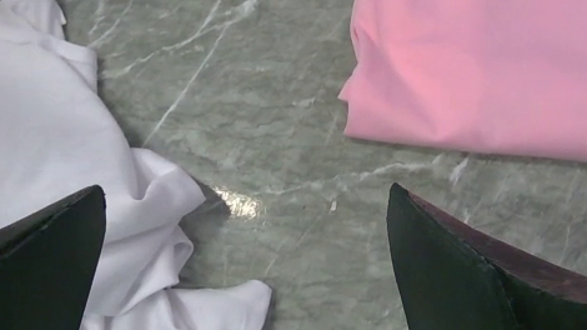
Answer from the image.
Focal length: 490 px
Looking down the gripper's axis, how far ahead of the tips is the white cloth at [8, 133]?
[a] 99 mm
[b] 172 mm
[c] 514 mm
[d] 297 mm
b
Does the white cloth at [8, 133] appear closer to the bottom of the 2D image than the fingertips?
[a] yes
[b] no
b
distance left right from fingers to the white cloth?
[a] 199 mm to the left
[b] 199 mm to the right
a
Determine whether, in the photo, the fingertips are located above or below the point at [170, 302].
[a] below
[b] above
b
